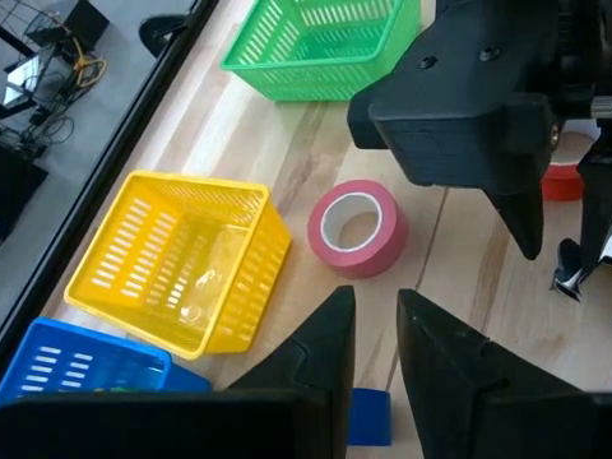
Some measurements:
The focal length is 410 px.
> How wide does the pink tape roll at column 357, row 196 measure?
6.5 cm
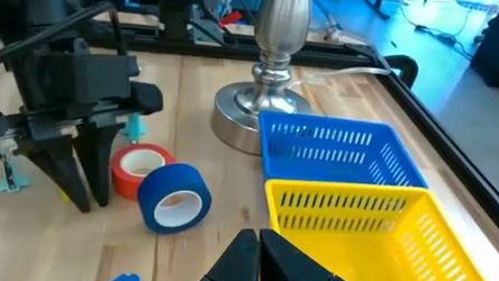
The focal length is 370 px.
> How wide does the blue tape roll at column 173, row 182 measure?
5.6 cm
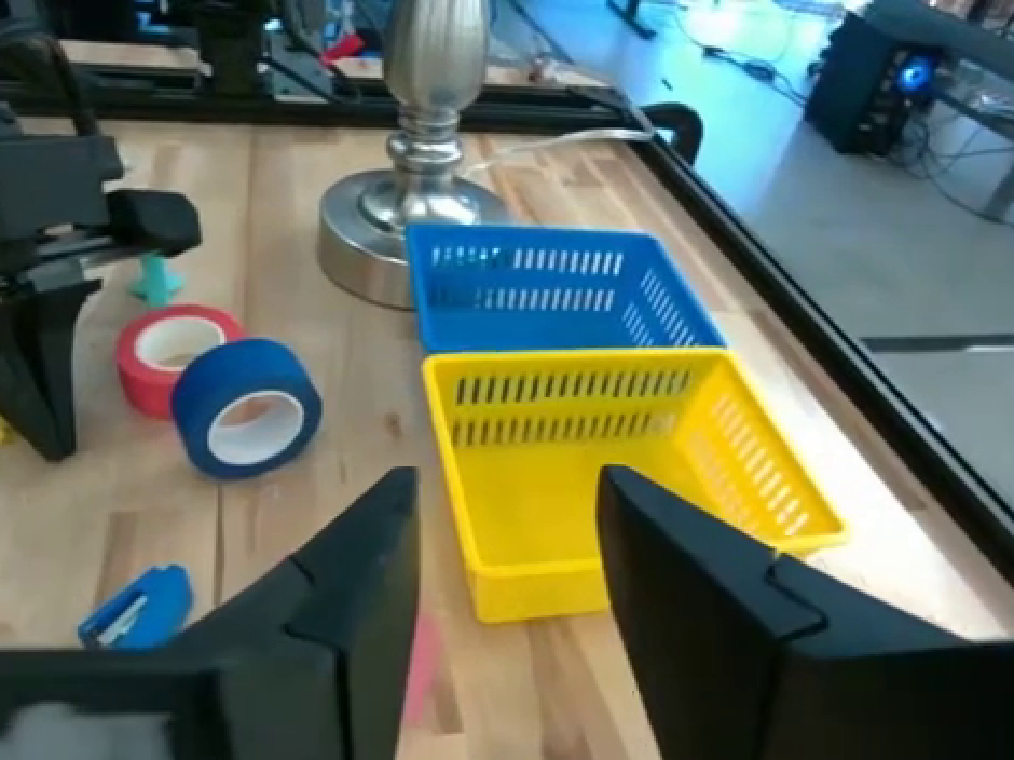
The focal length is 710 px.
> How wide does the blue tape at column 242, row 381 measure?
5.7 cm
